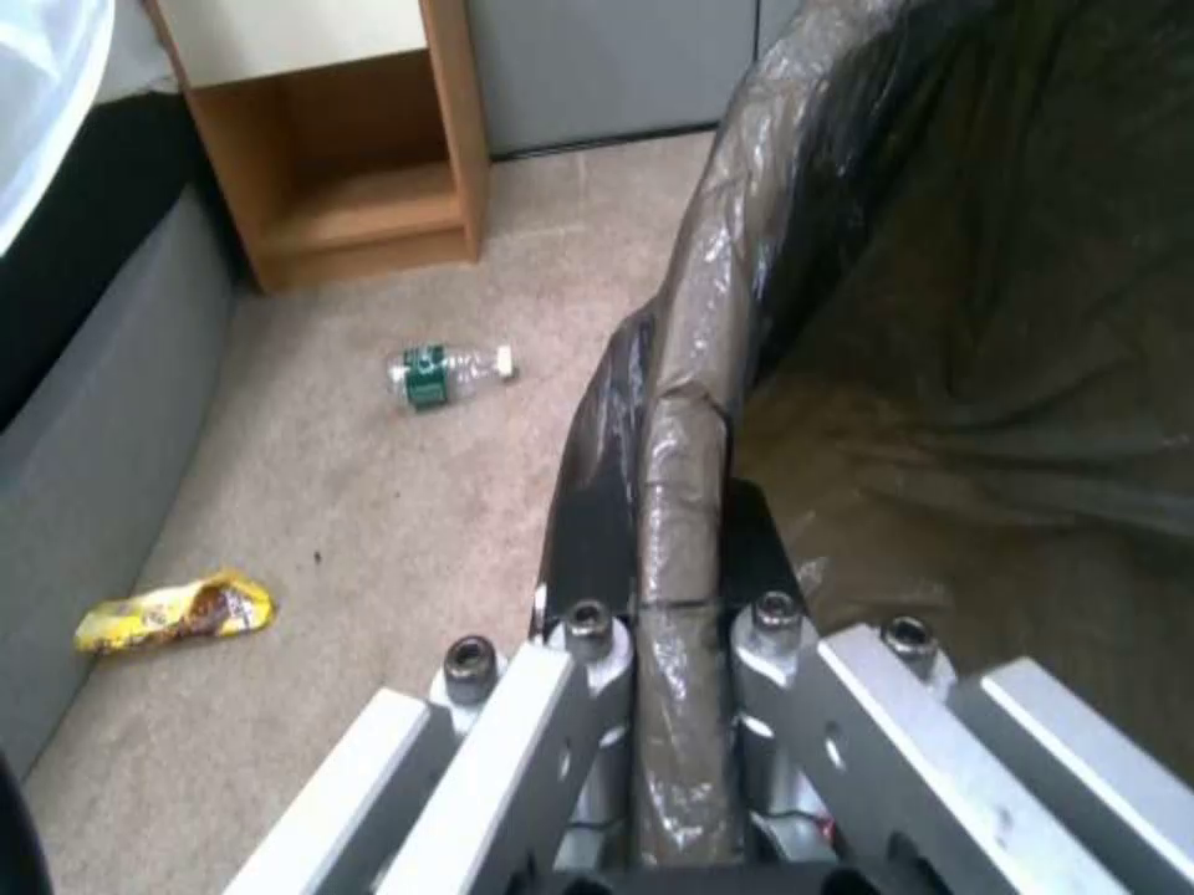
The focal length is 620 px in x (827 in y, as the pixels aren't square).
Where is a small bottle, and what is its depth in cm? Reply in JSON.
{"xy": [429, 374], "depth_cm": 83.3}
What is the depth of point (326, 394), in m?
0.908
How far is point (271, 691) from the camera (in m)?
0.635
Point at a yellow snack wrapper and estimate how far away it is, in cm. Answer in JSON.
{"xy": [225, 604], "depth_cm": 67.2}
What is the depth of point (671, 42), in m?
1.199
